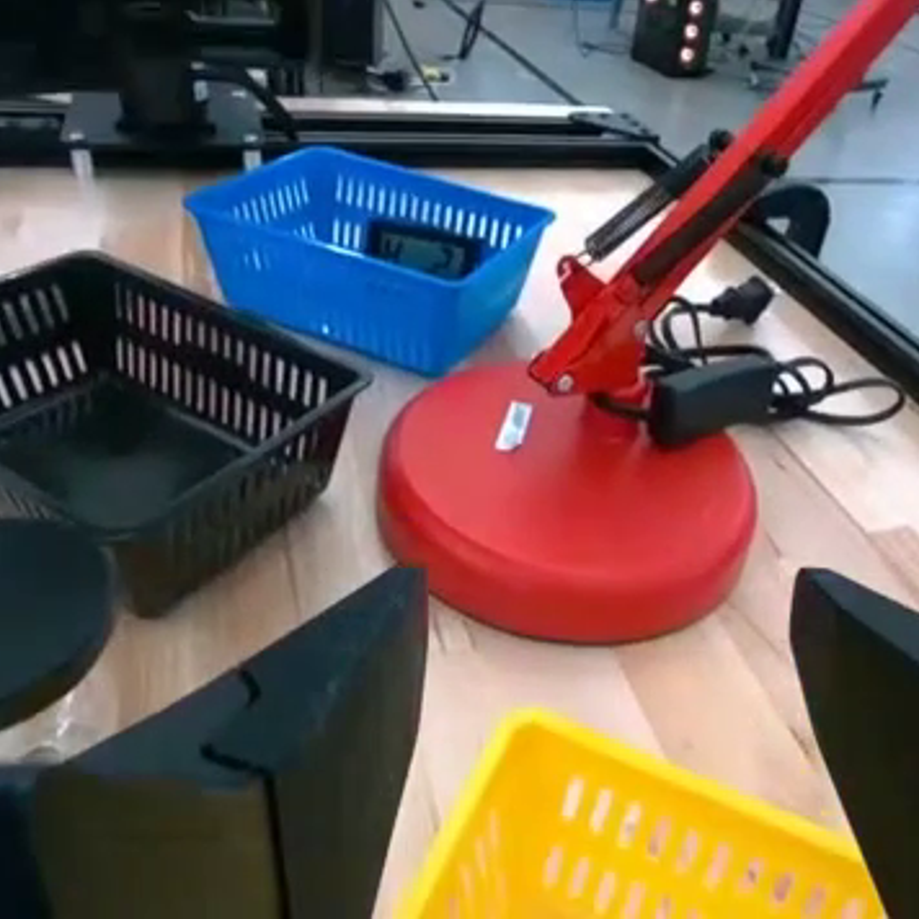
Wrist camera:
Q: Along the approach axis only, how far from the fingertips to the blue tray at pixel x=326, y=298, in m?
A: Still 0.300 m.
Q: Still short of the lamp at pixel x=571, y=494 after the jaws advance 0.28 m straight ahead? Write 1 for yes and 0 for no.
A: 0
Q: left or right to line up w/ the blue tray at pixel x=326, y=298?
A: Left, that's it.
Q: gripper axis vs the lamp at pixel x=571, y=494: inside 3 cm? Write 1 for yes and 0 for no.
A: 0
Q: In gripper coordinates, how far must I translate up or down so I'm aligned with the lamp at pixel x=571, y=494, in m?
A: It's 0.063 m down in the gripper's frame.
